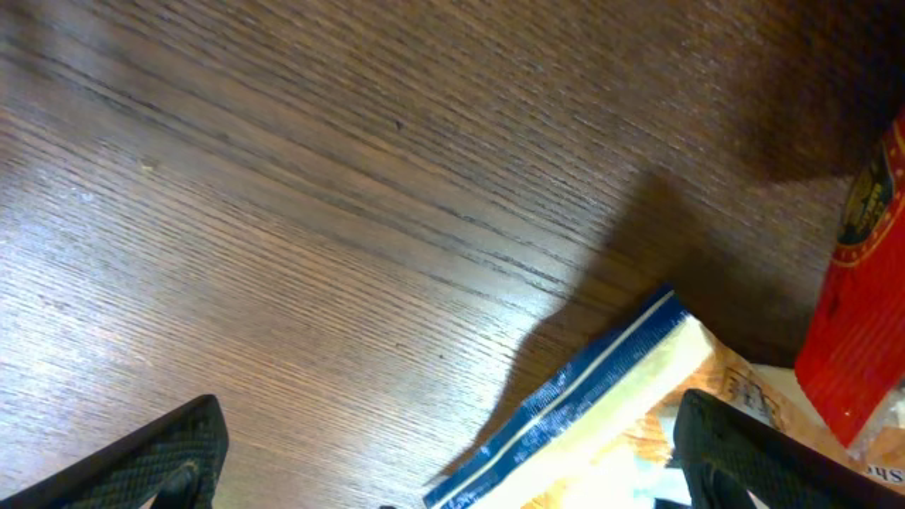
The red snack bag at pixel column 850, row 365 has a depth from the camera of 85 mm.
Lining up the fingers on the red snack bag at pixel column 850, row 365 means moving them 75 mm to the right and 16 mm up.
